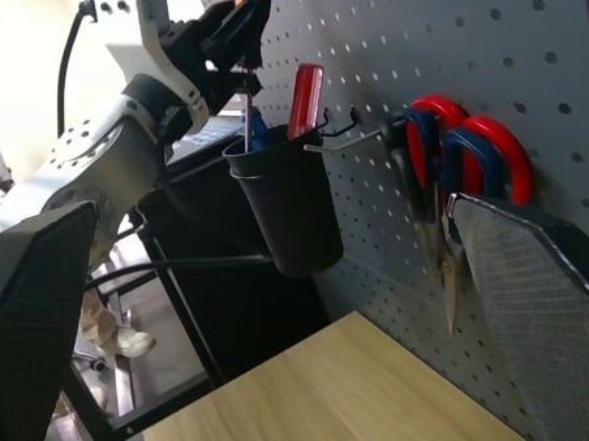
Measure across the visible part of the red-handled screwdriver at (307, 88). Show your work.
True size ≈ 5.4 cm
Endpoints: (302, 134), (311, 63)
Apparent size = √((311 − 302)² + (134 − 63)²) = 72 px
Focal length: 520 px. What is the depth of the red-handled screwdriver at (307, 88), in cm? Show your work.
Depth = focal length × true size / apparent size = 520 × 5.4 / 72 = 39.0 cm
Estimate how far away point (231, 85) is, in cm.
36.4
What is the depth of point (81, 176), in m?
0.284
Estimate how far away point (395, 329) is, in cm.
52.8
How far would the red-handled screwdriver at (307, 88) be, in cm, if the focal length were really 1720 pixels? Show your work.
Depth = focal length × true size / apparent size = 1720 × 5.4 / 72 = 129.0 cm
